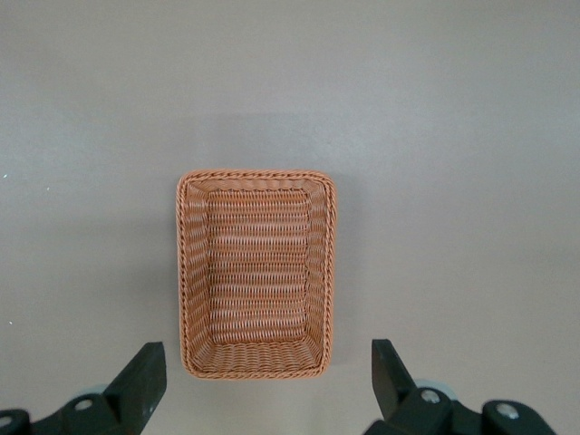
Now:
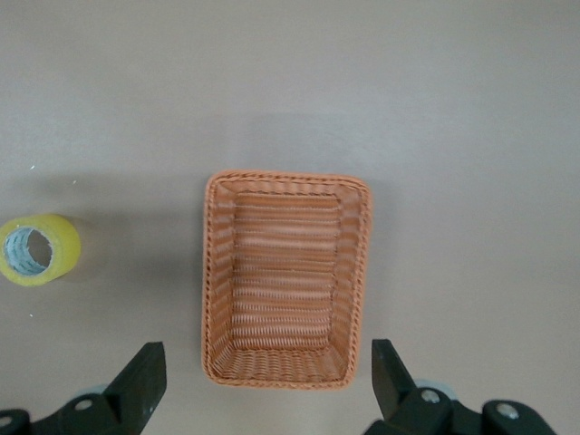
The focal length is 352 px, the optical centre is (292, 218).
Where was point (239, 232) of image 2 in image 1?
[212, 230]
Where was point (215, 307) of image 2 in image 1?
[192, 304]
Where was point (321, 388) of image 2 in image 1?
[298, 376]
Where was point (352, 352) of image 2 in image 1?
[326, 339]
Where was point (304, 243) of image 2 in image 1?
[276, 237]
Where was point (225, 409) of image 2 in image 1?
[208, 403]
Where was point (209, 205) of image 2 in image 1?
[180, 205]
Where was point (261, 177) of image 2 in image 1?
[229, 175]
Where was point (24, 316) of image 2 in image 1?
[2, 324]
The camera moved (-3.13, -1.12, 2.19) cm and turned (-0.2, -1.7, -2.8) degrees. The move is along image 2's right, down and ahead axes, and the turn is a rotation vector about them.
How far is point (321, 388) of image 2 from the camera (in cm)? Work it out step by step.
In image 1: (298, 376)
Lens distortion: small
Without the rotation = (298, 376) rotated by (0.2, 1.7, 2.8) degrees = (301, 375)
Parallax in x = 301 - 321 = -20 px
Pixels from centre = 301 - 292 = 9 px
Depth = (focal length × move right - pixels from centre × move ahead) / parallax = (352 × (-3.13) - 9 × 2.19) / (-20) = (-1101.76 - 19.71) / (-20) = -1121.47 / (-20) = 56.1 cm
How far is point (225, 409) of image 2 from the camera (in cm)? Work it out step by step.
In image 1: (208, 403)
Lens distortion: small
Without the rotation = (208, 403) rotated by (0.2, 1.7, 2.8) degrees = (210, 396)
Parallax in x = 210 - 225 = -15 px
Pixels from centre = 210 - 292 = -82 px
Depth = (focal length × move right - pixels from centre × move ahead) / parallax = (352 × (-3.13) - (-82) × 2.19) / (-15) = (-1101.76 - (-179.58)) / (-15) = -922.18 / (-15) = 61.5 cm
